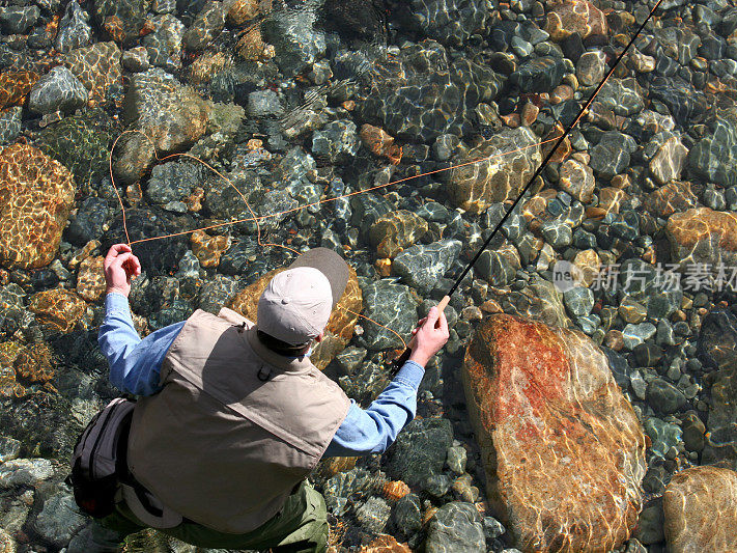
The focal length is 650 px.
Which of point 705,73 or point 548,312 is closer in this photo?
point 548,312

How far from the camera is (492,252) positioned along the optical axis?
5974 millimetres

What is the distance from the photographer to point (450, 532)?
428cm

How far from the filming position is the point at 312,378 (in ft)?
7.63

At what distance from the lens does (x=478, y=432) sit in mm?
4837

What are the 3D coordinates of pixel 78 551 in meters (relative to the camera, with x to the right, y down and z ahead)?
(-1.68, 1.59, 3.74)

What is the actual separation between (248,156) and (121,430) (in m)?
4.05

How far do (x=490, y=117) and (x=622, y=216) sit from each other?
1.65 meters

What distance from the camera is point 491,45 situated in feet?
23.4

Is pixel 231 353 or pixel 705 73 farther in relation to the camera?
pixel 705 73

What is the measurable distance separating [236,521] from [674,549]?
3.45 metres

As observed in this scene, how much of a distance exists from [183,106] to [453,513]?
14.5 ft

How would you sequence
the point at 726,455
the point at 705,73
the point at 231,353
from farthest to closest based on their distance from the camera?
the point at 705,73 > the point at 726,455 > the point at 231,353

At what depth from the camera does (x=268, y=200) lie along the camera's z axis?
19.8 feet

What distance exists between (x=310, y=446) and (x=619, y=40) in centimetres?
684

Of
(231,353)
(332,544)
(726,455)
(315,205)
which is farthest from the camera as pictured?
(315,205)

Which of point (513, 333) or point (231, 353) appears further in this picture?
point (513, 333)

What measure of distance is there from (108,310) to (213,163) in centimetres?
368

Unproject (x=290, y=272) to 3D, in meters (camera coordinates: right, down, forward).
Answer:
(-0.28, -0.01, 2.28)

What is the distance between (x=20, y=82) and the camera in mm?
6224

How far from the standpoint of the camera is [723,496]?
4.65 m

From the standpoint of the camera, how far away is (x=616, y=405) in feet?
16.8

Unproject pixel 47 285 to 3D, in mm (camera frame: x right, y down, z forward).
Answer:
(-2698, 78, 5420)
